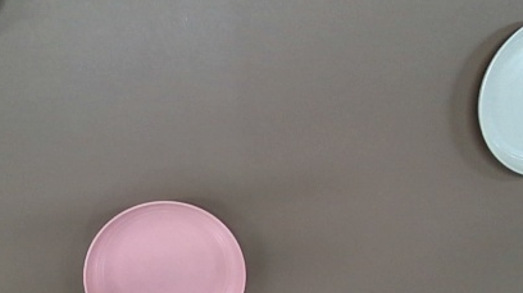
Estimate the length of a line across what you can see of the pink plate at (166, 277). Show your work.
True size ≈ 19.7 cm
Opposite edges: (83, 275), (245, 275)
Apparent size = 245 - 83 = 162 px
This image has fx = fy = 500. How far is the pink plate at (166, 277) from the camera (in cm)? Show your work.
Depth = focal length * true size / apparent size = 500 * 19.7 / 162 = 60.8 cm
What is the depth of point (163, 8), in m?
0.55
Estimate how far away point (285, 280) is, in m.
0.65
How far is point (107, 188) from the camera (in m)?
0.60
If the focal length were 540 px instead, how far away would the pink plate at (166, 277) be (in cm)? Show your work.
Depth = focal length * true size / apparent size = 540 * 19.7 / 162 = 65.7 cm
